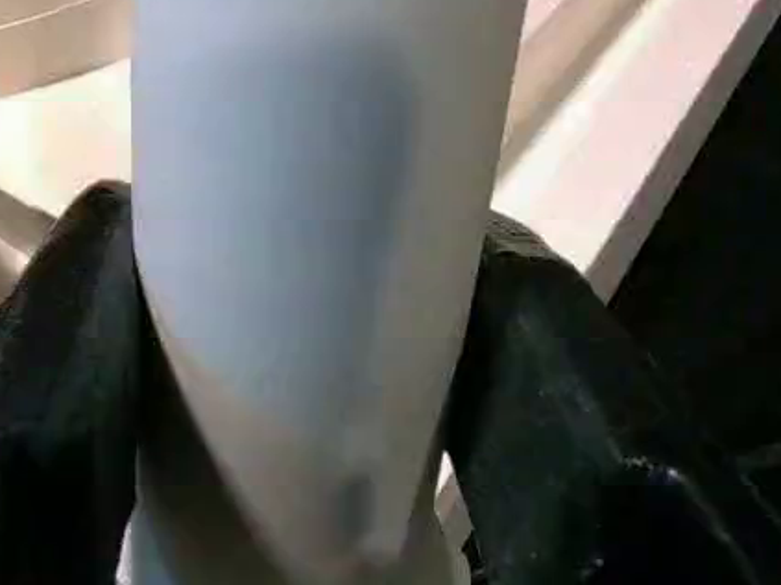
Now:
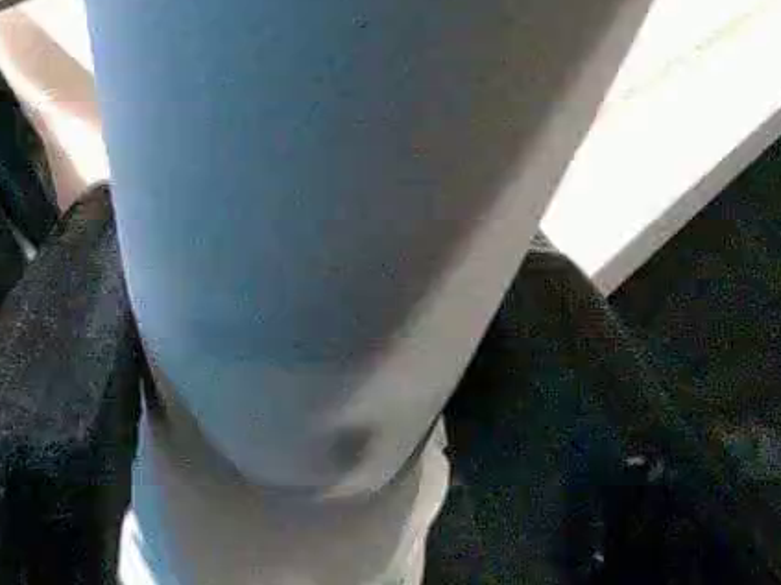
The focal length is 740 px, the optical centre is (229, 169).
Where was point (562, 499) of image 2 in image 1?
on the gripper
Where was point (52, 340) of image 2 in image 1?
on the gripper
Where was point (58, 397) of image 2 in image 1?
on the gripper
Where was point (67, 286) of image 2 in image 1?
on the gripper
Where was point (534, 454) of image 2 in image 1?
on the gripper
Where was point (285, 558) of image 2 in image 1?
out of view
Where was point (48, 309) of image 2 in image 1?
on the gripper
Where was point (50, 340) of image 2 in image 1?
on the gripper
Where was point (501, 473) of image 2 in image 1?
on the gripper
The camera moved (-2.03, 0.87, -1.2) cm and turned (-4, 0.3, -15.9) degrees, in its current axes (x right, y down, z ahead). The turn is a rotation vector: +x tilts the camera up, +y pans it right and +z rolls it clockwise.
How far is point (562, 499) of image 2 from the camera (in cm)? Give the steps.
Same point in image 1: it moves with the camera, so can't triangulate
Estimated depth ≈ 6.8 cm
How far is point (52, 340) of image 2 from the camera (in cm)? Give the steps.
Same point in image 1: it moves with the camera, so can't triangulate
Estimated depth ≈ 6.8 cm
